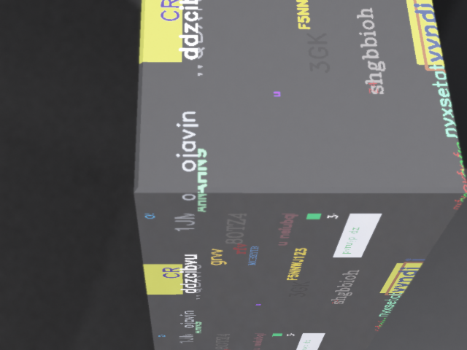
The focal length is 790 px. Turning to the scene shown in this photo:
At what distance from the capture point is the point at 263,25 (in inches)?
6.37

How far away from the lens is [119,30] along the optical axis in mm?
504

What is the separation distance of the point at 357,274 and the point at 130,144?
30.0cm

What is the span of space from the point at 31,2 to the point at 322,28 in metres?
0.39

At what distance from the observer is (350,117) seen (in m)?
0.15

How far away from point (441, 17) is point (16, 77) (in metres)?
0.25

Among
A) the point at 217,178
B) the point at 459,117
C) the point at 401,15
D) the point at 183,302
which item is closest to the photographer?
the point at 217,178

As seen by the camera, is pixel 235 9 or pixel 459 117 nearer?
pixel 235 9

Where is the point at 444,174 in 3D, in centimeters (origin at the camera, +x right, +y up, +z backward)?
(3.9, 0.0, -14.6)

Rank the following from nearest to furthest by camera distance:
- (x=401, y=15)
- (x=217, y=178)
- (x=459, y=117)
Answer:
(x=217, y=178) → (x=401, y=15) → (x=459, y=117)

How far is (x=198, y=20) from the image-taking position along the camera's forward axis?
0.530 ft

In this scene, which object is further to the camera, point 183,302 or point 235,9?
point 183,302

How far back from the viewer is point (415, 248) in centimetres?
16.7

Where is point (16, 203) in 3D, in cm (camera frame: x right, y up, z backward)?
(-12.1, -1.6, -44.1)

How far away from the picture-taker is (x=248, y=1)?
0.17 metres

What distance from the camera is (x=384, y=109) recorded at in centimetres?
15.3

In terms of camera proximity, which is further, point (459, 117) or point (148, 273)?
point (459, 117)

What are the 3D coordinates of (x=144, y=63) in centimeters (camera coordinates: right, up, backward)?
(-1.8, 2.2, -15.6)

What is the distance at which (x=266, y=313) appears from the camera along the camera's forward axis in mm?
201

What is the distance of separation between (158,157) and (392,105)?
4.7cm

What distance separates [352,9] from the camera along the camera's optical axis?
16.5 centimetres

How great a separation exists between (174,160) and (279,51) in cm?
3.3

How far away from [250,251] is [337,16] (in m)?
0.05
